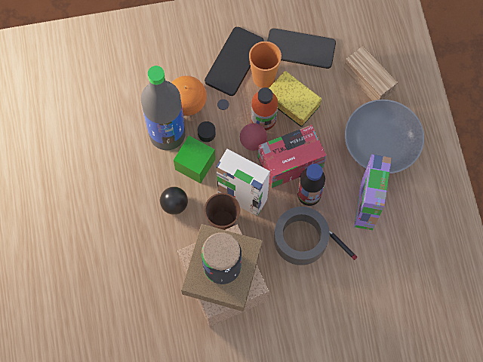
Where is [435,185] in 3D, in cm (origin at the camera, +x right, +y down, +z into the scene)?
(39.8, 0.9, 201.6)

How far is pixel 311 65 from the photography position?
6.869 feet

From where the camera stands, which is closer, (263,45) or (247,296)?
(247,296)

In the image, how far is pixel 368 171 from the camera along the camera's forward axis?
185.4 centimetres

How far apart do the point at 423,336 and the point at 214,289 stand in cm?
43.3

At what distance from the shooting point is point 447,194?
2.01m

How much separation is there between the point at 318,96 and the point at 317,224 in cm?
27.3

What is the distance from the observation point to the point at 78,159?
6.660 ft

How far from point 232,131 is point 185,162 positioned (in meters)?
0.14

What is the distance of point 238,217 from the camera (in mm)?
1906

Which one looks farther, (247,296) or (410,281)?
(410,281)

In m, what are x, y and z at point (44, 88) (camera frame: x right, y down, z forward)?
(-0.418, -0.196, 2.079)

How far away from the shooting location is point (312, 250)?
6.305ft

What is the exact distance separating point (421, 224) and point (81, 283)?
0.69m

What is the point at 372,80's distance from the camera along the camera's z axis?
6.654 feet

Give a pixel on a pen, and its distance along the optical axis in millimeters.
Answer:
(343, 245), 1965 millimeters

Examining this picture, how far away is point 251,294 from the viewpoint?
72.69 inches
